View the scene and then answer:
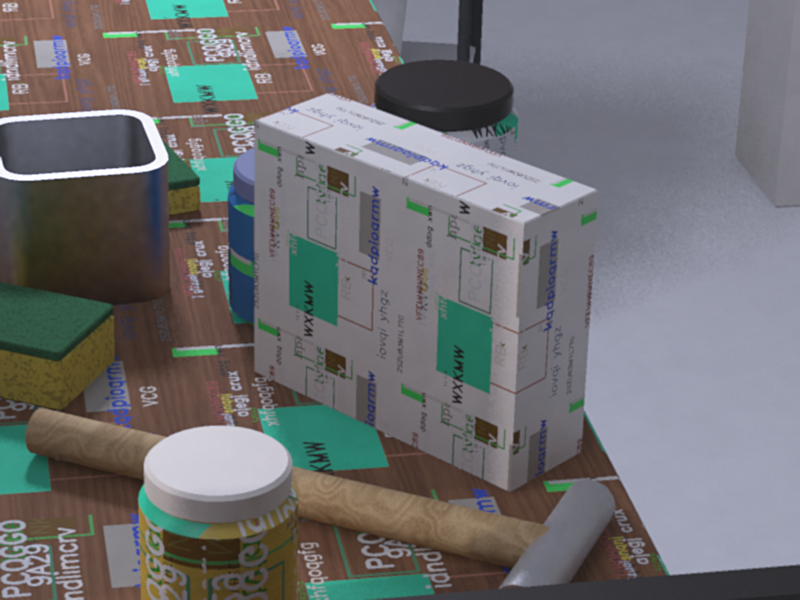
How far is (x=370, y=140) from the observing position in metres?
1.325

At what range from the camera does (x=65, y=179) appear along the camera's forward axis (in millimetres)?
1449

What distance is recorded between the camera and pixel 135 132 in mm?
1542

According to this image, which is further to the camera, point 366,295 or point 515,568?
point 366,295

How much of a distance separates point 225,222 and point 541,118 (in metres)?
2.412

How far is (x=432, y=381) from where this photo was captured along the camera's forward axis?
1.316m

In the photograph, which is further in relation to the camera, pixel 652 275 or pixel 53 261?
pixel 652 275

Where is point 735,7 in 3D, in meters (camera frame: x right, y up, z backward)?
(0.619, 0.540, -4.497)

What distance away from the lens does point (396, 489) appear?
130.3cm

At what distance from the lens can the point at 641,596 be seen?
0.931 metres

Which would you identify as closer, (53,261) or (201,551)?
(201,551)

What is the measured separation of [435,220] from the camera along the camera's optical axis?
127.5 cm

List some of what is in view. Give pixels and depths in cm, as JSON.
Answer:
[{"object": "bin", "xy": [85, 211], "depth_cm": 146.1}, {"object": "hammer", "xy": [374, 505], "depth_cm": 124.5}]

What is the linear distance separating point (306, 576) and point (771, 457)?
1.844 meters

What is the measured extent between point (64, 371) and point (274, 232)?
141 millimetres

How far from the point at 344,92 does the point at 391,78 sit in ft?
1.310

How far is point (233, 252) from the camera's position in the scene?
145.7cm

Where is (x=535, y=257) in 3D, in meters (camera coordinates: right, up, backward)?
(0.069, 0.022, -1.249)
